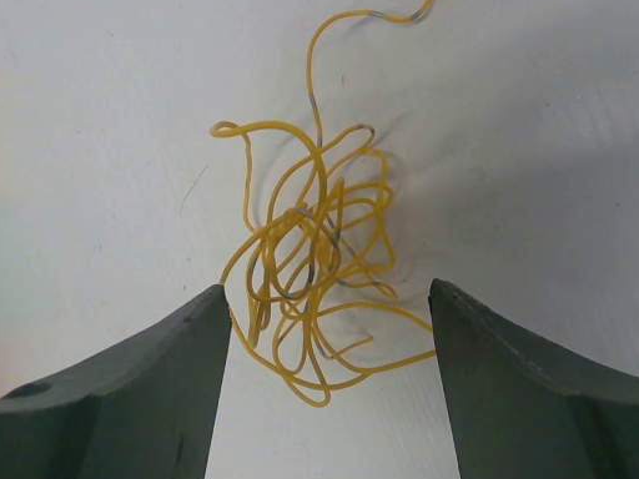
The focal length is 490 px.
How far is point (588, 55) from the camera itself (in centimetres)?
13.0

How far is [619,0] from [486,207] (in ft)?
0.22

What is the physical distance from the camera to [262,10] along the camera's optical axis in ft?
0.63

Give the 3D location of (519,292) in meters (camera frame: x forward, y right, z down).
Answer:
(0.154, 0.064, 0.017)

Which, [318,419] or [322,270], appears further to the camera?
[318,419]

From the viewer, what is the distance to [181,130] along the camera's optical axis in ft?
0.77

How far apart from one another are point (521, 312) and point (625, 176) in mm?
52

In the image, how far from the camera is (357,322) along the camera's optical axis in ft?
0.64

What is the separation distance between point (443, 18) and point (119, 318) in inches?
9.86

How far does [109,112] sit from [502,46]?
21.0cm

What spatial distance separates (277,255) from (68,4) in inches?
7.54

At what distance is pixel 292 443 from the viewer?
0.761ft

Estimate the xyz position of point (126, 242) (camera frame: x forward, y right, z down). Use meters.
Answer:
(0.281, -0.110, 0.002)

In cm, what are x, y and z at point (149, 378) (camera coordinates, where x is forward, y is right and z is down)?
(8.5, -2.9, 2.4)

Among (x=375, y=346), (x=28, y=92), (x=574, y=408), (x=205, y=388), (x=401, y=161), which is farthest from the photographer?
(x=28, y=92)

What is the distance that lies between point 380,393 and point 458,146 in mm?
102

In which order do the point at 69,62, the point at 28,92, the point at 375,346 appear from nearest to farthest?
the point at 375,346 → the point at 69,62 → the point at 28,92

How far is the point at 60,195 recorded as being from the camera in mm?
315

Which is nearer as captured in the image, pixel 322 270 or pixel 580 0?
pixel 580 0

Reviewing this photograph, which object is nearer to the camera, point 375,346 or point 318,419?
point 375,346

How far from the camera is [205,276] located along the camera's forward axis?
24.5 centimetres

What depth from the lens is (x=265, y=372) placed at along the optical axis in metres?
0.23

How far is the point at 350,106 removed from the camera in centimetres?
17.8
